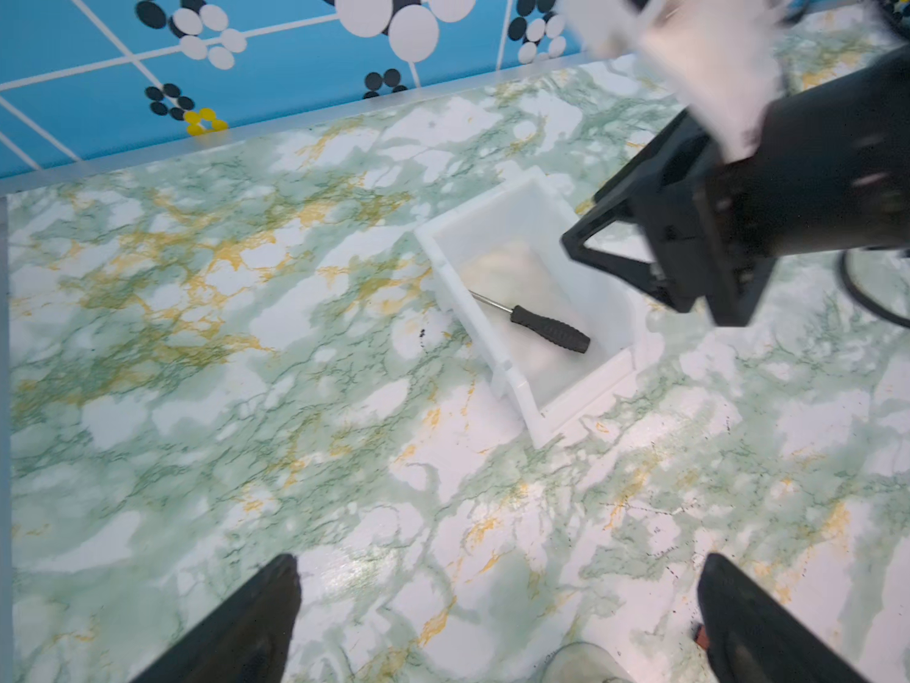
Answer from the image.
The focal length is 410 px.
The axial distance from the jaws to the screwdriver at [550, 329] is 0.27 meters.
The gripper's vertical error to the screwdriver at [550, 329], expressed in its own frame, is 0.07 meters down.
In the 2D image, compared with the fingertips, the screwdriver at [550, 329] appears higher.
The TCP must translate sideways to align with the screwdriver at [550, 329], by 0.05 meters to the right.
